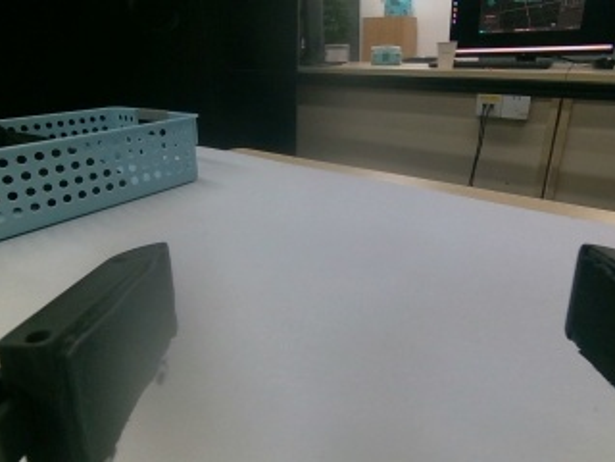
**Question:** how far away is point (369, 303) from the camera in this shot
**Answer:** 28.4 centimeters

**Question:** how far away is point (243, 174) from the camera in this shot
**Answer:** 57.3 centimeters

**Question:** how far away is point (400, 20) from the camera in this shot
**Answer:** 204.4 centimeters

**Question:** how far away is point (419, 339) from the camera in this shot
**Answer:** 24.6 centimeters

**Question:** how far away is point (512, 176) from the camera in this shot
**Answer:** 144.3 centimeters

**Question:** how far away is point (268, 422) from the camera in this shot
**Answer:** 20.0 centimeters

